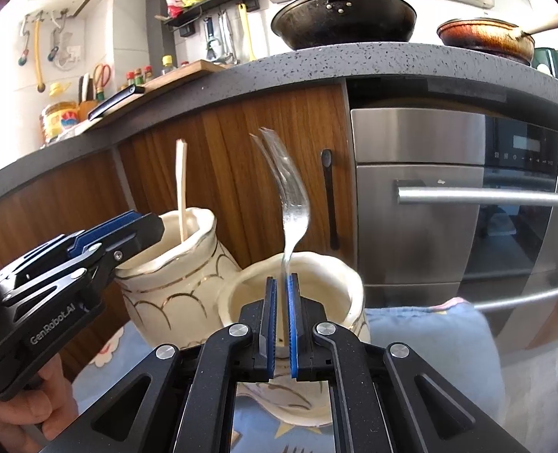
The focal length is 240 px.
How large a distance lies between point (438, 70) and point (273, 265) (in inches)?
11.12

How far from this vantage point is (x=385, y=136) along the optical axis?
0.272 meters

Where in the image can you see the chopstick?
[182, 190]

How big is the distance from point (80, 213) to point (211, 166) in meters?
0.292

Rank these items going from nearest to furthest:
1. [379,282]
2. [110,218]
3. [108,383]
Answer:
[108,383]
[379,282]
[110,218]

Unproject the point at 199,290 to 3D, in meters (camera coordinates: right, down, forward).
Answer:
(-0.045, 0.036, 0.126)

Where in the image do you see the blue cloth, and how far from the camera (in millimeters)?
(429, 337), 181 millimeters

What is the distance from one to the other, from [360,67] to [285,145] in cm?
15.0

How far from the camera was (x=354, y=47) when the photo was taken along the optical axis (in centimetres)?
20.5

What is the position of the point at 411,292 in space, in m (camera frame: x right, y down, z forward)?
(0.237, 0.119, 0.368)

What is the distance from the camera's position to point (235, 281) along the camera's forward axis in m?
0.141

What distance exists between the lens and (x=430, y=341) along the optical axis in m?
0.176

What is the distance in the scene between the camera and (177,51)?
784 mm

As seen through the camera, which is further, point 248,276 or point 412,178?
point 412,178

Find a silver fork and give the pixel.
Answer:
(291, 202)

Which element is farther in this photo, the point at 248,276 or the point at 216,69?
the point at 216,69

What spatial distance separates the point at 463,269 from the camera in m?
0.315

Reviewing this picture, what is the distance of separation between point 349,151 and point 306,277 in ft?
0.697

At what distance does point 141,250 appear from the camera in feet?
0.383

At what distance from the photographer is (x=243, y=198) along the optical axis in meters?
0.379
